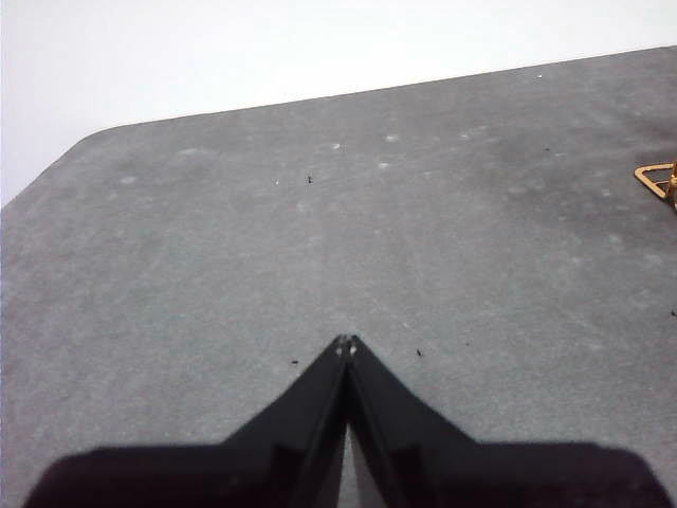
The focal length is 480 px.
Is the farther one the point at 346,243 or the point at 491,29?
the point at 491,29

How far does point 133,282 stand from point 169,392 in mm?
129

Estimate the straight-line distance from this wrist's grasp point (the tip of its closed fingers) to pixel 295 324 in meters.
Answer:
0.18

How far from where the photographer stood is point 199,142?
61.8 centimetres

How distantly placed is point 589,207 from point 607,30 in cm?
45.3

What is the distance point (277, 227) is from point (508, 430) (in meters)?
0.25

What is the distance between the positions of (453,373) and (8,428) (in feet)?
0.83

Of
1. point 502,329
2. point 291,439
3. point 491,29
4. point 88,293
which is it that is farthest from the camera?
point 491,29

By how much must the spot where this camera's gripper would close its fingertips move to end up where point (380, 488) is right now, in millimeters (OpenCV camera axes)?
(6, 13, -50)

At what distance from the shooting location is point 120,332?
1.076 ft

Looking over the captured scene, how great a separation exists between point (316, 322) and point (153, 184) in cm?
31.0

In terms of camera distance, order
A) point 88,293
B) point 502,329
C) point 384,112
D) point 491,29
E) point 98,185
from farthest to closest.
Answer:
point 491,29 → point 384,112 → point 98,185 → point 88,293 → point 502,329

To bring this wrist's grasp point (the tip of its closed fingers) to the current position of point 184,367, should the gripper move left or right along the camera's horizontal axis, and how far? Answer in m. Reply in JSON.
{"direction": "left", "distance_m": 0.098}

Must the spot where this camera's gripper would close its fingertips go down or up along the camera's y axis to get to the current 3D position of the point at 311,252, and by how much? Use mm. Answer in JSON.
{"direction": "up", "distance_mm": 29}

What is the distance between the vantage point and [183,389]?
0.28 m

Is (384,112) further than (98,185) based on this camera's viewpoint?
Yes

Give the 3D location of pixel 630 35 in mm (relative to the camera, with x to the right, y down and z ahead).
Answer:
(404, -312, 684)

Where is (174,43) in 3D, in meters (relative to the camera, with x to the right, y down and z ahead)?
(-0.234, -0.286, 0.656)

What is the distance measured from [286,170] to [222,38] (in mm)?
273

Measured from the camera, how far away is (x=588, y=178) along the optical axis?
40.8 cm

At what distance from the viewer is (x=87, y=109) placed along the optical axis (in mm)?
694

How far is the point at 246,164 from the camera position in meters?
0.54

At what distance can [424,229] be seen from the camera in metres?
0.38

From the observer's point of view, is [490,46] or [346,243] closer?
[346,243]

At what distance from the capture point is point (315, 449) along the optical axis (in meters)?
0.08

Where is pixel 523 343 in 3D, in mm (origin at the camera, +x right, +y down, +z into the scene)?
(100, 50, 272)

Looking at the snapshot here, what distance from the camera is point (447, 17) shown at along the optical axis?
2.160ft
